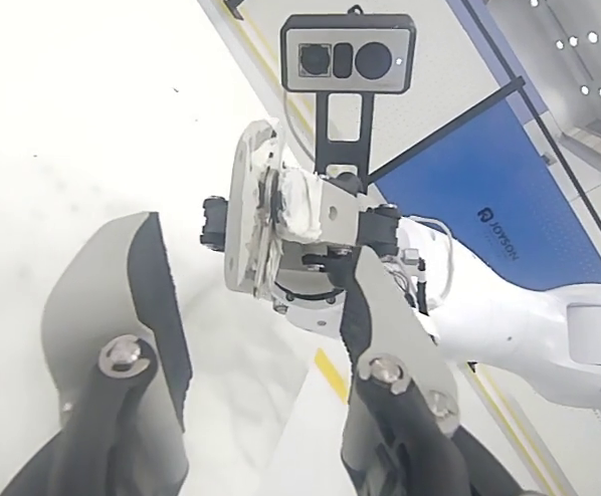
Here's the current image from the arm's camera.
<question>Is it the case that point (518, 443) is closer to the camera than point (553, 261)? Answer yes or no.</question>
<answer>no</answer>
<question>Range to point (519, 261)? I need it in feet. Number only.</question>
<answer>10.6</answer>
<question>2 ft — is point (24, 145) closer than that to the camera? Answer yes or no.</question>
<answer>yes</answer>
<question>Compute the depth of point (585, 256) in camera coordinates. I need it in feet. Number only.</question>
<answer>10.1</answer>
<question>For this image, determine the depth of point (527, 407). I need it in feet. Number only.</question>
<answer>11.9</answer>
